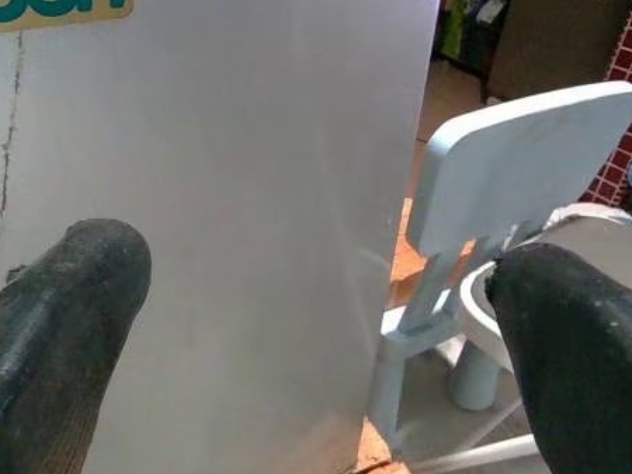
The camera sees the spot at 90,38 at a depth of 26 centimeters.
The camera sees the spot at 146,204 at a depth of 32 centimeters.
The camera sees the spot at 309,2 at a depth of 33 centimeters.
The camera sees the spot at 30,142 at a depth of 26 centimeters.
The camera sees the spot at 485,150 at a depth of 62 centimeters.
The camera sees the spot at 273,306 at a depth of 45 centimeters.
